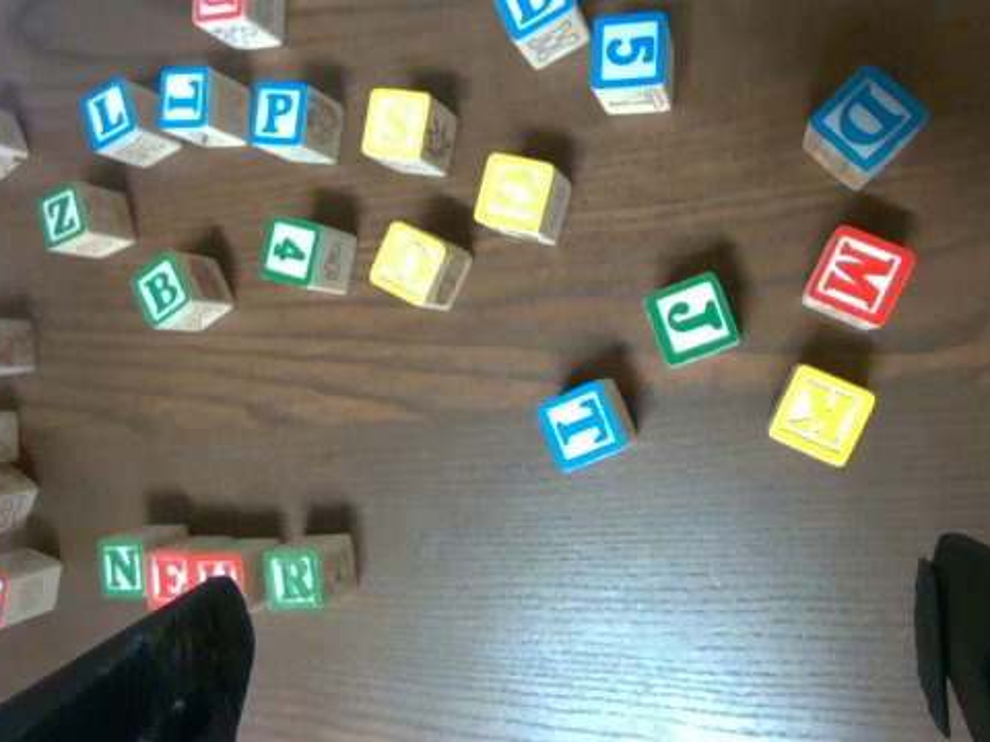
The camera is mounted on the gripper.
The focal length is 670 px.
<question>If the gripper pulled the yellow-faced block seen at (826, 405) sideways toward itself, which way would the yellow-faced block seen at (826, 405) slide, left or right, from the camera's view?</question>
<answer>left</answer>
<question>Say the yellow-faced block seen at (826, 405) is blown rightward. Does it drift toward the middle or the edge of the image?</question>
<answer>the edge</answer>
